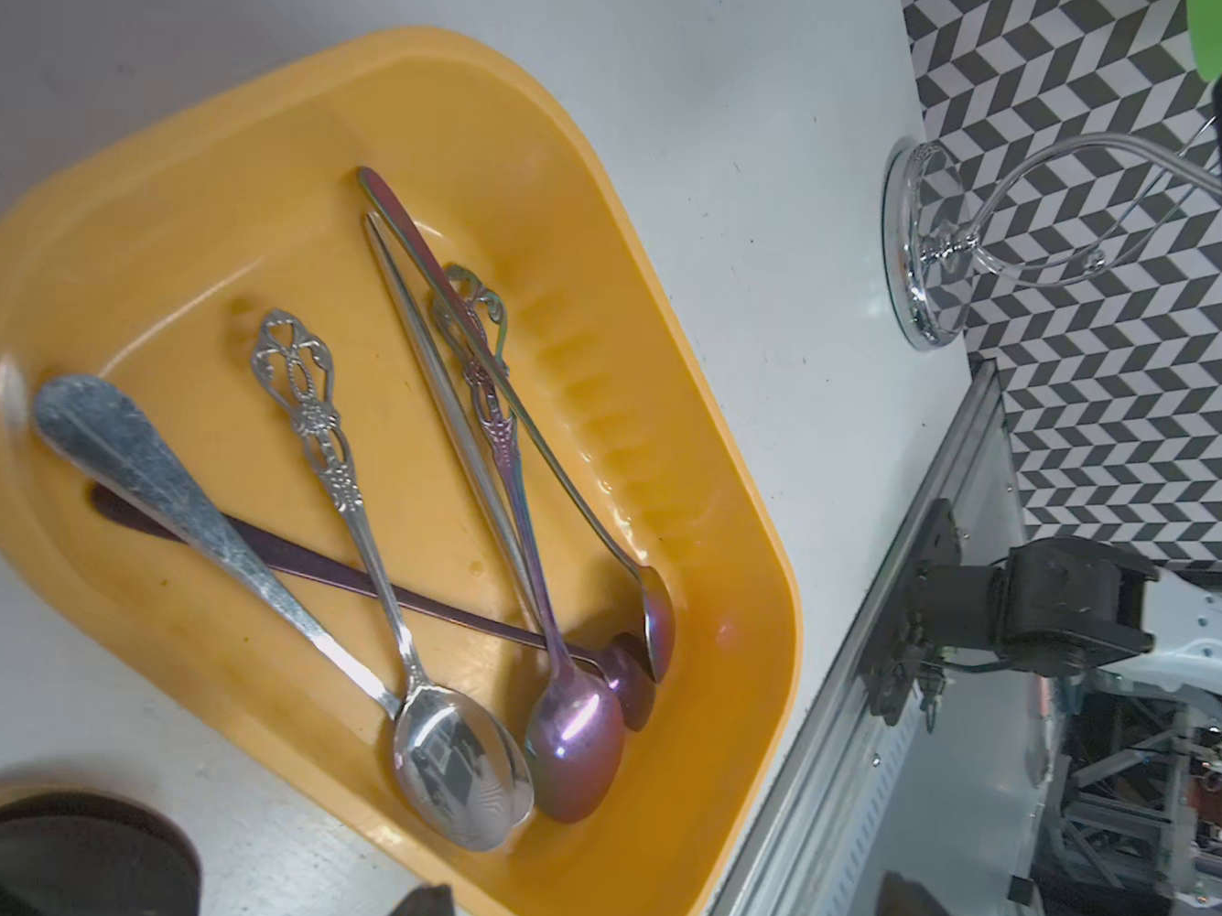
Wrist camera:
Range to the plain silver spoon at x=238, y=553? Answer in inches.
6.7 inches

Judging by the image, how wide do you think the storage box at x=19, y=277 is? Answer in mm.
179 millimeters

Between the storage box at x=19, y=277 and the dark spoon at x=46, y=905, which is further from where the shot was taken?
the dark spoon

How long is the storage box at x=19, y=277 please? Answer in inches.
10.1 inches

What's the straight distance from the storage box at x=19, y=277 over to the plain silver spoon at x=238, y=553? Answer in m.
0.080 meters

